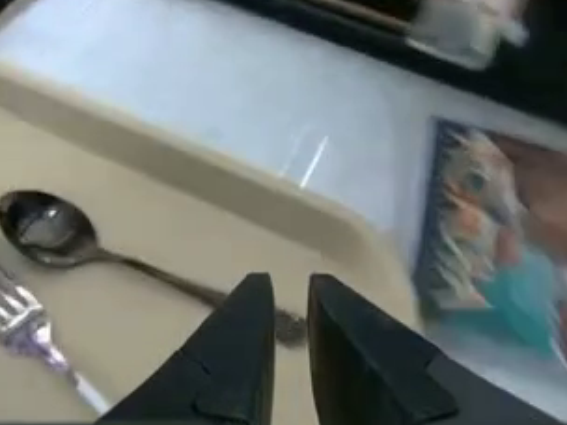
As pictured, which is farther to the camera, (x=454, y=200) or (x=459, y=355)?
(x=454, y=200)

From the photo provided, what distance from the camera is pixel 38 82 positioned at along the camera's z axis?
35.7cm

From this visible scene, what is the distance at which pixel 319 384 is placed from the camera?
0.094 meters

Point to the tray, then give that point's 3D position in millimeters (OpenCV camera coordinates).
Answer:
[267,205], at (-9, -4, 337)

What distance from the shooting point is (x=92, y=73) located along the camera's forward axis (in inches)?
15.63

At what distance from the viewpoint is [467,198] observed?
1.199 ft

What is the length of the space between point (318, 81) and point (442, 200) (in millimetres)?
123

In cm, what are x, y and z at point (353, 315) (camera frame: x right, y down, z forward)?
(1.0, 1.5, 8.7)

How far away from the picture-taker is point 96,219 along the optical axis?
1.098ft

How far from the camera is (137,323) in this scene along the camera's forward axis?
0.303 m

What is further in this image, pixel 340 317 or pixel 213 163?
pixel 213 163

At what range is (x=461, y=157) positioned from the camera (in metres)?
0.385

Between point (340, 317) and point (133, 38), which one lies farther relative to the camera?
point (133, 38)

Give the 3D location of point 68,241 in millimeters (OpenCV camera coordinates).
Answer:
(-117, 16, 319)

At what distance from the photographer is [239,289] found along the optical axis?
9.5cm

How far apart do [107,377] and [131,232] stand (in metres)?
0.083

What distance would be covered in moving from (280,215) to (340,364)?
0.836ft

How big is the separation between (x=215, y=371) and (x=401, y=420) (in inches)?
0.81
